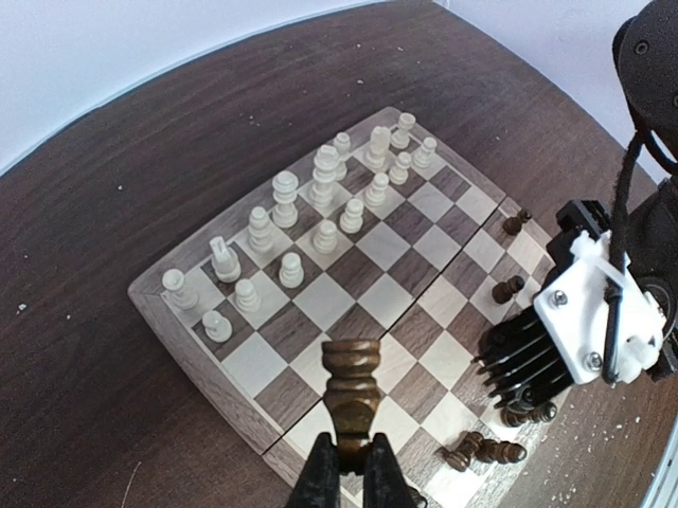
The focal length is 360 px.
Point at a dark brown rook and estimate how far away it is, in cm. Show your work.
Position in the image: (352, 397)
Endpoints: (326, 406), (377, 406)
Size in pixels = 377 - 326 = 51 px
True size ≈ 1.3 cm
Depth = focal length × true size / size in pixels = 360 × 1.3 / 51 = 9.2 cm
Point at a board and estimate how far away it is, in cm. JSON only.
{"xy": [406, 283], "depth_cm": 24.8}
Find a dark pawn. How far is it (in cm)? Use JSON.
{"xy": [504, 290], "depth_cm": 24.8}
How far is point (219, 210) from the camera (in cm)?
27.8
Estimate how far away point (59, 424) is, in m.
0.18
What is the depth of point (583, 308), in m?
0.11
